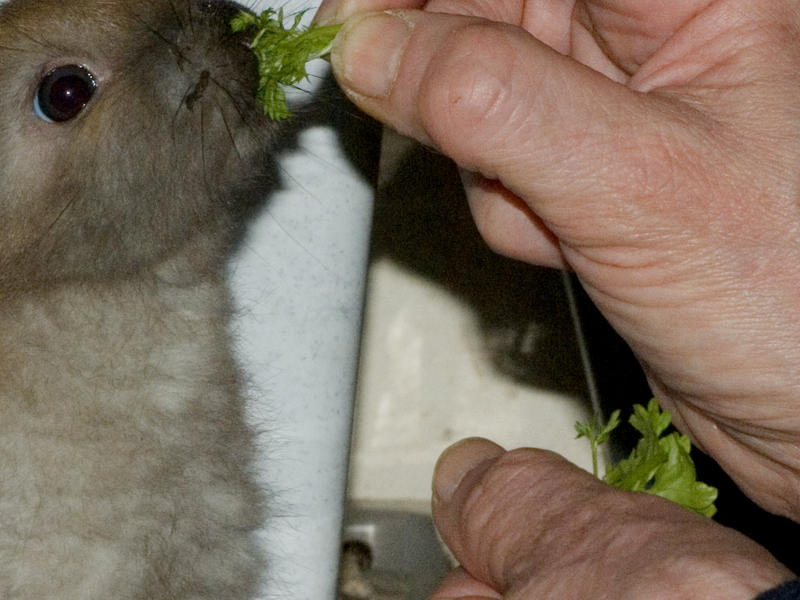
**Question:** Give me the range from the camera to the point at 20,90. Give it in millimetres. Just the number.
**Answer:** 592

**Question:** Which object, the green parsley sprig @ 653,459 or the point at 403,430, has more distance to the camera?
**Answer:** point at 403,430

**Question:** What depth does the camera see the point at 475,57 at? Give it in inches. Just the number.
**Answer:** 20.8

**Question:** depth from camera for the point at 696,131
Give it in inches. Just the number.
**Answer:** 21.1

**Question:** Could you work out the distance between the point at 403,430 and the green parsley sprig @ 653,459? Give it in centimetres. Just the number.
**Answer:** 24.7

